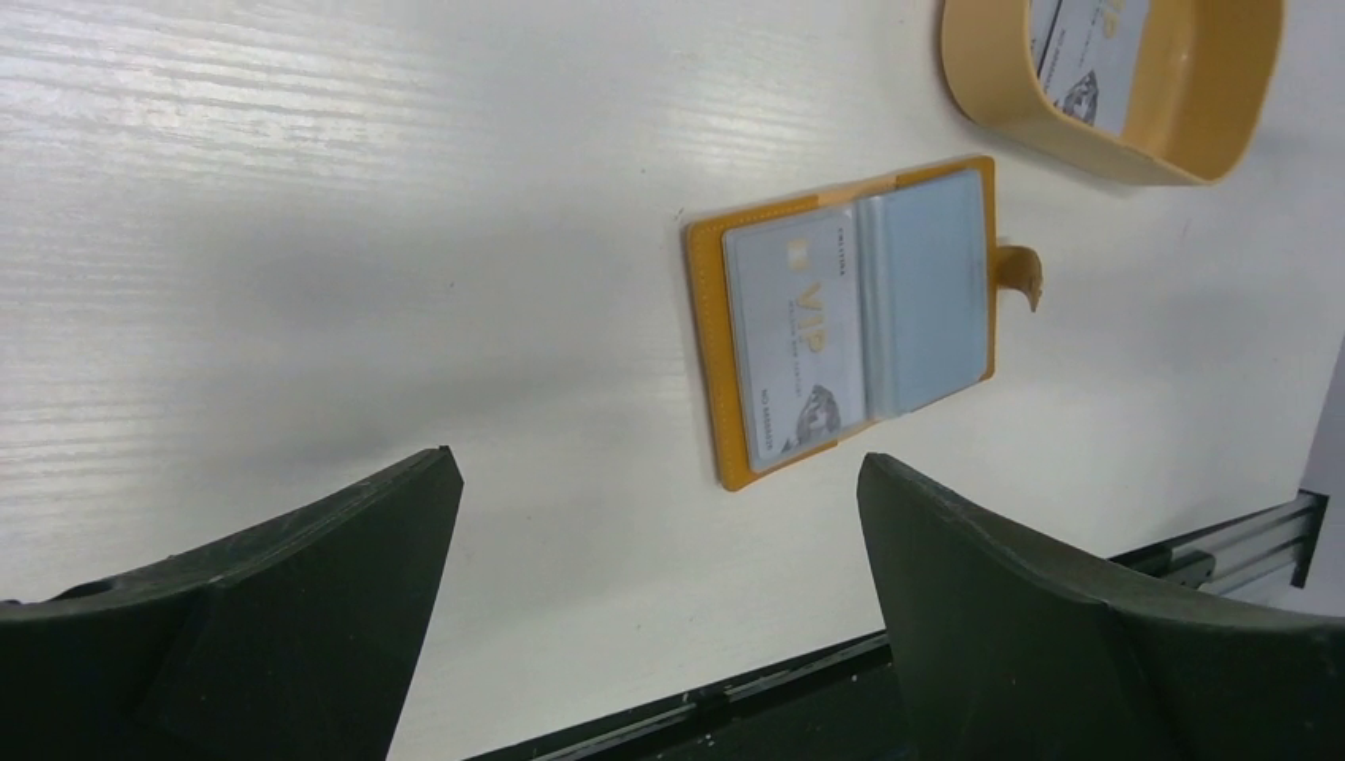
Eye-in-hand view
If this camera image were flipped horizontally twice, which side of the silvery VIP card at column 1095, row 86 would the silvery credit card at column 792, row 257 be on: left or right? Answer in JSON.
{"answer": "left"}
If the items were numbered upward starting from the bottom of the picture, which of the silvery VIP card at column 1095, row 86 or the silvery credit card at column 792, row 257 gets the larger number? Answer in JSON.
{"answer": "the silvery VIP card"}
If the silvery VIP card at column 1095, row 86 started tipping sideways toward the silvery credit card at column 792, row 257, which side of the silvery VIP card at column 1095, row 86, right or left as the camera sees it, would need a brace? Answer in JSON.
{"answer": "left"}
